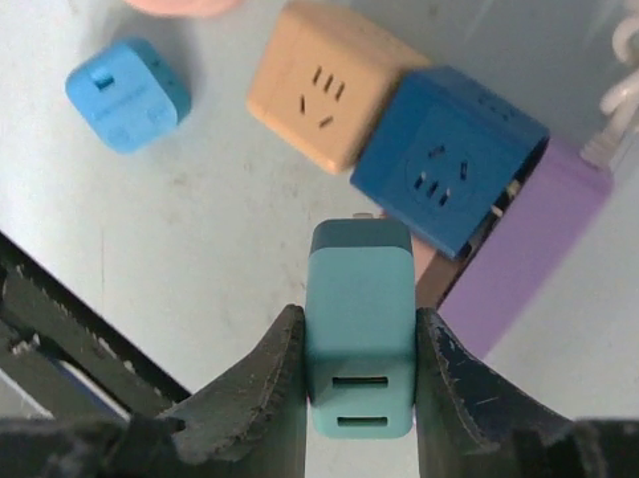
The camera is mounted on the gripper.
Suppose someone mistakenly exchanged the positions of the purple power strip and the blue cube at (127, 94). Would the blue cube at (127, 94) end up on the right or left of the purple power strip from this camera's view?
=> right
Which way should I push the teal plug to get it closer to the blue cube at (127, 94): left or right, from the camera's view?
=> left
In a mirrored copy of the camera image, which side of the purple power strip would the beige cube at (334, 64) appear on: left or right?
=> right
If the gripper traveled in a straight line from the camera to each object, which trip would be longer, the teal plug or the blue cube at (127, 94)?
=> the blue cube
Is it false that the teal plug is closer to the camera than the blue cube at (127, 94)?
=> no
